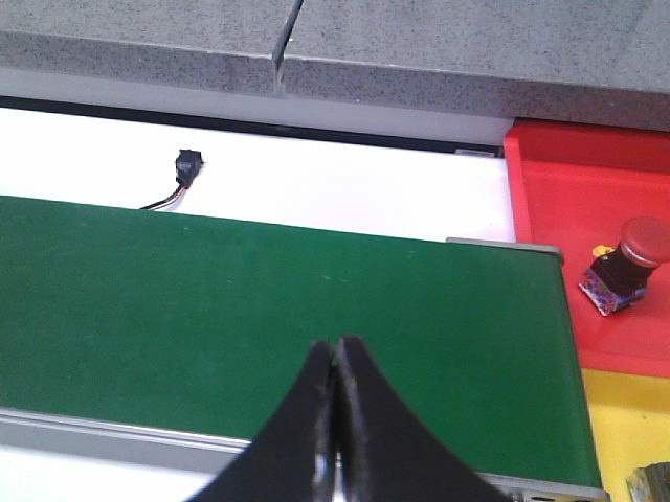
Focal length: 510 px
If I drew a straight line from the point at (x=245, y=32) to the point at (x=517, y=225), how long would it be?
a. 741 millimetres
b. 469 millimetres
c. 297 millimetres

c

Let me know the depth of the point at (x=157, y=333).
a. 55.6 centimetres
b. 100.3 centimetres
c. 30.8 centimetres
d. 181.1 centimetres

c

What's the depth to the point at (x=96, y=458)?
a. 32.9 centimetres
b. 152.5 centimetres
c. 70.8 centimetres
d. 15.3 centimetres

a

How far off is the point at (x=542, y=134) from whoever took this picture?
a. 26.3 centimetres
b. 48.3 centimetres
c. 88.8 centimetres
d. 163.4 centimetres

b

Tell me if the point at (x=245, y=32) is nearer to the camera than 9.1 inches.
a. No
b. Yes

a

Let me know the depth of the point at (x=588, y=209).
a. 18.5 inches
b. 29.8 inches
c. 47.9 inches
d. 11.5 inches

a

